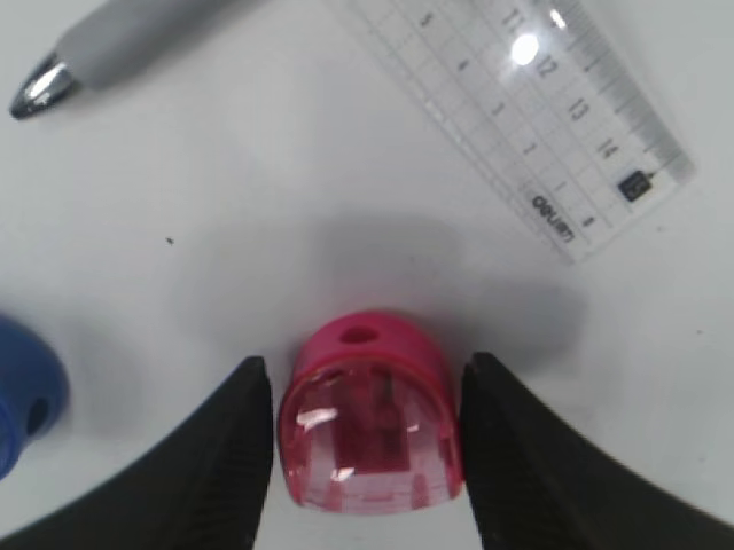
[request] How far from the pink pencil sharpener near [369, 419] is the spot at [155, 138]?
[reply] ~6.9 cm
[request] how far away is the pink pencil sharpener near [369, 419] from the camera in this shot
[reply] Roughly 11.1 cm from the viewpoint.
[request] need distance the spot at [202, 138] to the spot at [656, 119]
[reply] It comes to 8.6 cm.
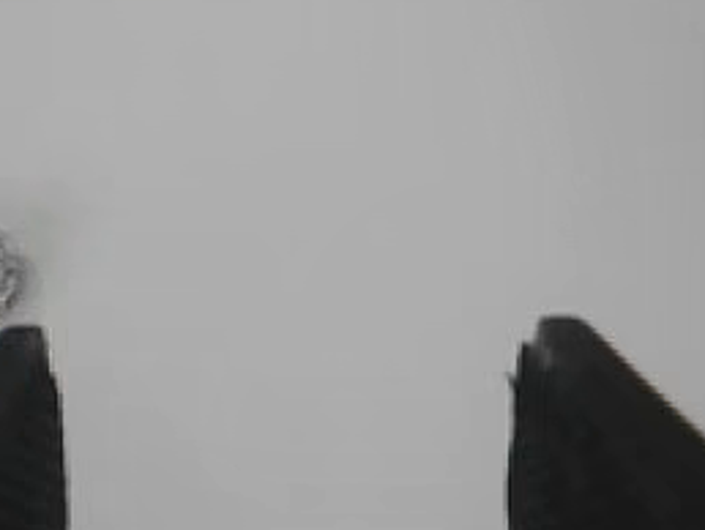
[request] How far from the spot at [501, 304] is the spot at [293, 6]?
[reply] ~12.1 cm
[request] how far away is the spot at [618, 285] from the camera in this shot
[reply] Roughly 37.6 cm from the viewpoint.
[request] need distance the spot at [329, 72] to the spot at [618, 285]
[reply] It comes to 10.9 cm.
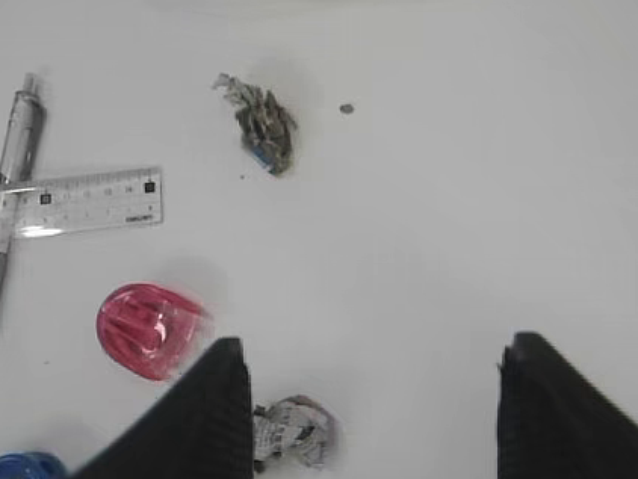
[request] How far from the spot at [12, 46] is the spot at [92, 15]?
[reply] ~4.6 cm
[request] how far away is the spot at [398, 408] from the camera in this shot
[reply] Roughly 31.7 cm from the viewpoint.
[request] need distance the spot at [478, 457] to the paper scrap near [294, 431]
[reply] It comes to 7.7 cm.
